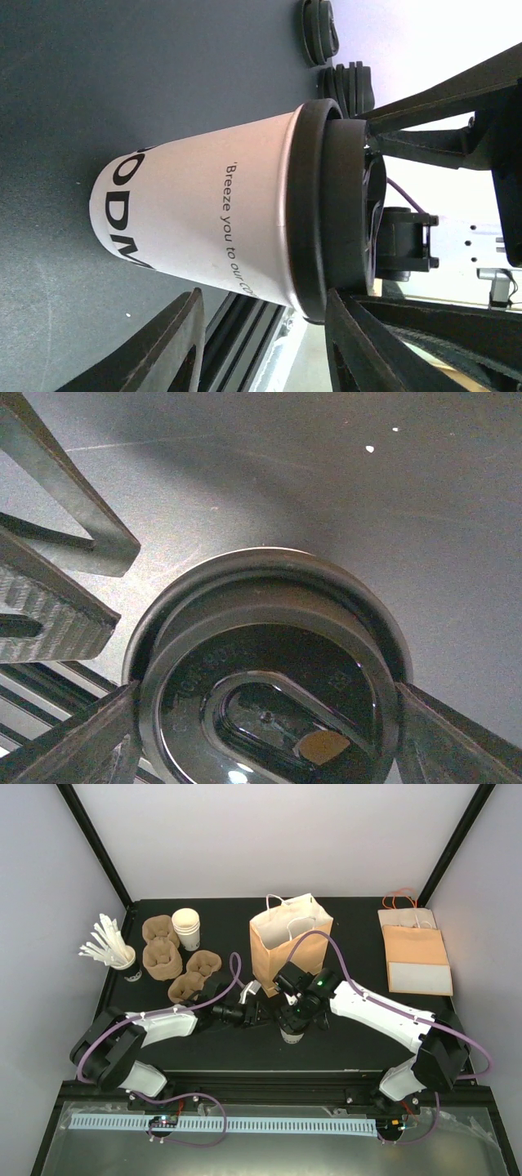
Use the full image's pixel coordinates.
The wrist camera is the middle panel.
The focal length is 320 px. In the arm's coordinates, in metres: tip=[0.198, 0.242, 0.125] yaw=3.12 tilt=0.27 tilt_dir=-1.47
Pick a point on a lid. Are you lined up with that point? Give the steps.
Lid: pixel (269, 638)
Going straight down, the gripper lands at: (266, 700)
Offset right in the picture ≈ 0.002 m
Offset up in the picture ≈ 0.023 m
Picture right, in the arm's axes = (cos(yaw), sin(yaw)) = (cos(3.12), sin(3.12)) = (-1.000, 0.022)
Picture up, in the arm's axes = (-sin(yaw), cos(yaw)) = (-0.022, -1.000)
Move = offset right × picture right + offset up × picture up = 0.002 × (-1.000, 0.022) + 0.023 × (-0.022, -1.000) = (-0.003, -0.023) m
Goal = tip + move = (0.198, 0.242) + (-0.003, -0.023) = (0.195, 0.219) m
Distance to move = √((-0.003)² + (-0.023)²) = 0.023 m
Lined up (within 0.02 m)? 0.023 ≥ 0.02, so no
